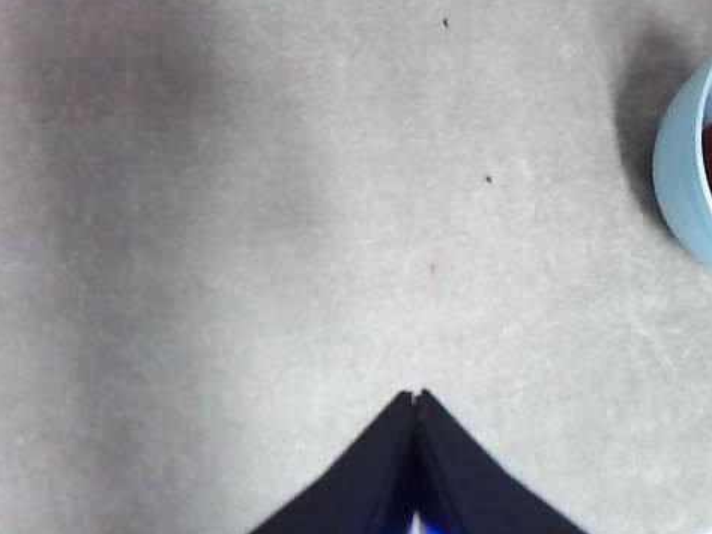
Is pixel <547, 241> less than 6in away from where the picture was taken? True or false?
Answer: false
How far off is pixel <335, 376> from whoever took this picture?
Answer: 27.3cm
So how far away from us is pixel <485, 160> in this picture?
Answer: 30.1cm
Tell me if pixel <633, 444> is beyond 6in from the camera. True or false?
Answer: true
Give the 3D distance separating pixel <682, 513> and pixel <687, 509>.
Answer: 0.3cm
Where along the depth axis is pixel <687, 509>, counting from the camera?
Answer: 31.1cm
